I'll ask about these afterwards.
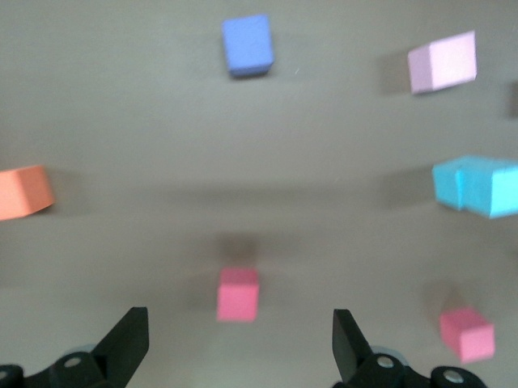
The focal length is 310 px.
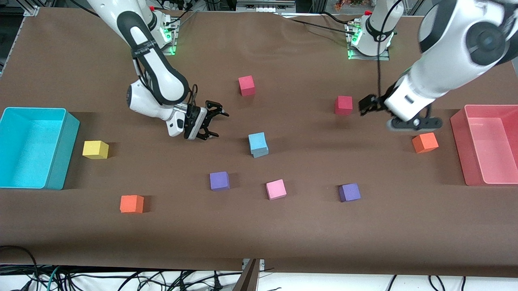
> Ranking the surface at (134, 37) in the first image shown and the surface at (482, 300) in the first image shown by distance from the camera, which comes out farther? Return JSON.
{"result": "surface at (482, 300) in the first image shown"}
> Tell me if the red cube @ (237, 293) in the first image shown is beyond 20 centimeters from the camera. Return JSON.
{"result": true}
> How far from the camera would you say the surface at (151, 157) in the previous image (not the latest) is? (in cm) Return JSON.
{"result_cm": 48.4}
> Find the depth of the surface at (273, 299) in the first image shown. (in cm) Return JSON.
{"result_cm": 55.7}
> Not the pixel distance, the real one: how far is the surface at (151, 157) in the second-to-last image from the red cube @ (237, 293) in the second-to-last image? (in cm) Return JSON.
{"result_cm": 25.0}
